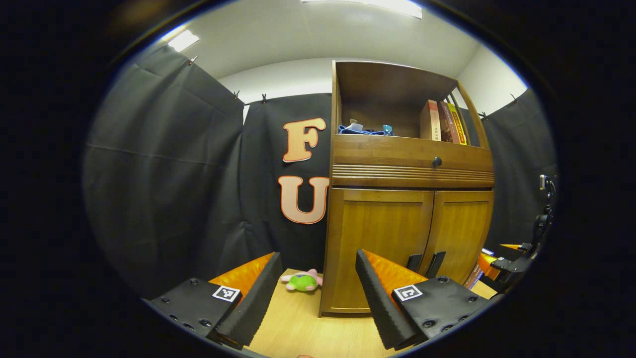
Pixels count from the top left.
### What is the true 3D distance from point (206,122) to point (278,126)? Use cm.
~49.3 centimetres

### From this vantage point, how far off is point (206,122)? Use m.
~0.695 metres

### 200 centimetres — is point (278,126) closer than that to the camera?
yes

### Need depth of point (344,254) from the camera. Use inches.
~14.6 inches

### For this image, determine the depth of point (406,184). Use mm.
~352 millimetres

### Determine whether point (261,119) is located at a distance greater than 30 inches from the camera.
yes

